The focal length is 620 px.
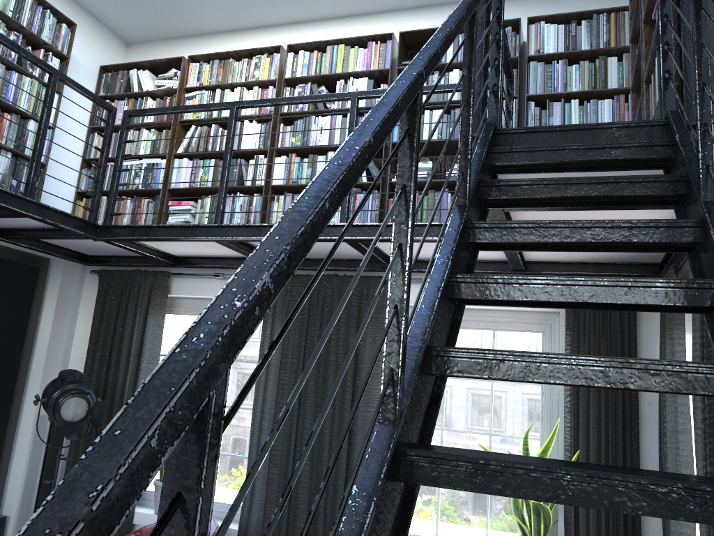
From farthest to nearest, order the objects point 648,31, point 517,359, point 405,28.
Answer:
point 405,28 > point 648,31 > point 517,359

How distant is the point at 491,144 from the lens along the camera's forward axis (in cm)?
212

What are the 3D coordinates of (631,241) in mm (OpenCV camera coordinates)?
(649, -3, 1460)

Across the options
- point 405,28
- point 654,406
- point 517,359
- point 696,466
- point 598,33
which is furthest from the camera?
point 405,28

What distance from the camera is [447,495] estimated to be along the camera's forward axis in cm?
403

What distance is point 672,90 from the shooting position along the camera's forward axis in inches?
79.4

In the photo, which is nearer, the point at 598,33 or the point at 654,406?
the point at 654,406

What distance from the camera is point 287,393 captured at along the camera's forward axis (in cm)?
430

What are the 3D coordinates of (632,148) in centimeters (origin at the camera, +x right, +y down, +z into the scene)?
(83, -29, 187)

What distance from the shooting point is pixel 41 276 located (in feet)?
16.2

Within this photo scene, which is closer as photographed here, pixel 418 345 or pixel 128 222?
pixel 418 345

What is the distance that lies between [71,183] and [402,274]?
4776 millimetres

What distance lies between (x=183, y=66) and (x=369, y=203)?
2.09 metres

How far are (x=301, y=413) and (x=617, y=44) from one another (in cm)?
320

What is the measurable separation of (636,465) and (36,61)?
165 inches

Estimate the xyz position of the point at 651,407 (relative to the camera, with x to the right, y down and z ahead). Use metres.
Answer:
(1.74, 0.97, 3.64)

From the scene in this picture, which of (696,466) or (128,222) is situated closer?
(696,466)

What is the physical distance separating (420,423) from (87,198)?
4.79 metres

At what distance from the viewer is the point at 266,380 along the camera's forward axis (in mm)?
4368

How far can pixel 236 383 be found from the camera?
4707 mm

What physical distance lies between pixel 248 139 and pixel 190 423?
4.43m

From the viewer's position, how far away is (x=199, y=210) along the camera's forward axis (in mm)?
4707

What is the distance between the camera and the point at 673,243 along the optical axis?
1.52m
